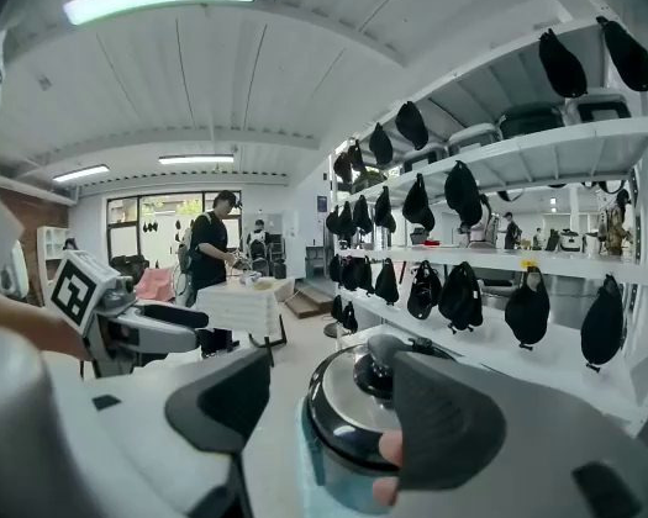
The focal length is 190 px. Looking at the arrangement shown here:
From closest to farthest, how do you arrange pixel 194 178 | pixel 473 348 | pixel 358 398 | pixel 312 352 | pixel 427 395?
pixel 427 395 → pixel 358 398 → pixel 473 348 → pixel 312 352 → pixel 194 178

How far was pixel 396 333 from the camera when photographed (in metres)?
1.737

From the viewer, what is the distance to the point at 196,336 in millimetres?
172

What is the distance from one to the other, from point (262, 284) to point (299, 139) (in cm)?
255.4

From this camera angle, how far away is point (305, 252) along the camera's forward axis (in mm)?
4537

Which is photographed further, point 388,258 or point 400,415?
point 388,258

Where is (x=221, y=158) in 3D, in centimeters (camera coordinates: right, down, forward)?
(-159.5, -156.0, 250.0)

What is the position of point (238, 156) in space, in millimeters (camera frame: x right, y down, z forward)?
(-1690, -2036, 3253)

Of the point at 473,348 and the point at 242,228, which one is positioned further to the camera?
the point at 242,228

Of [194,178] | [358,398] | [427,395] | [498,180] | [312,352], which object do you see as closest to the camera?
[427,395]

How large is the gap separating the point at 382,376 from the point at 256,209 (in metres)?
4.640

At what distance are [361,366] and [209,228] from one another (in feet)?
5.203

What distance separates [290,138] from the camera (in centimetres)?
276.7

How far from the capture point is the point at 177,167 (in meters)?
3.237

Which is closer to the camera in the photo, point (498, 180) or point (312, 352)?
point (498, 180)

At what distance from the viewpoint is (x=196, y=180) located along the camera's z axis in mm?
3725

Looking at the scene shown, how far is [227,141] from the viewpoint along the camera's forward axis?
7.782ft

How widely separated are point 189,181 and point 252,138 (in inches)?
91.27

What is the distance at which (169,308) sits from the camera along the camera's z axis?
0.771 feet

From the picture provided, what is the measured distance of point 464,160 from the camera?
0.595 meters

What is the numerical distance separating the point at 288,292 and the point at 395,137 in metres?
1.629

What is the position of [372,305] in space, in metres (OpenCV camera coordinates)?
(0.328, 0.317, 1.223)

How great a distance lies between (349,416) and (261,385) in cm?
18.4
